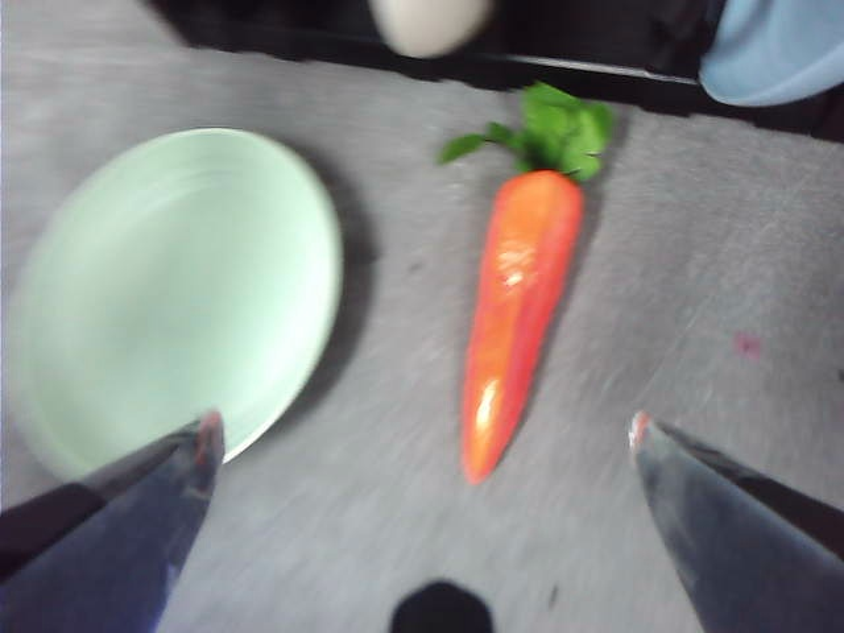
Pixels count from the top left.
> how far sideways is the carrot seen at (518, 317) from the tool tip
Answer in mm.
right: 38
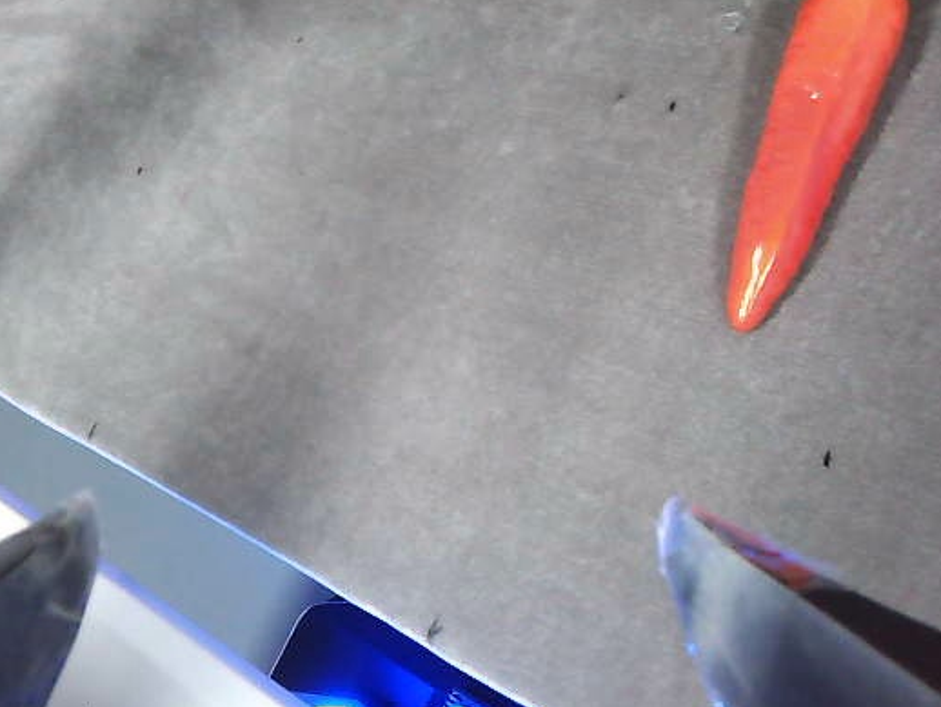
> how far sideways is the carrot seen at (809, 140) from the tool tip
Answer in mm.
right: 156
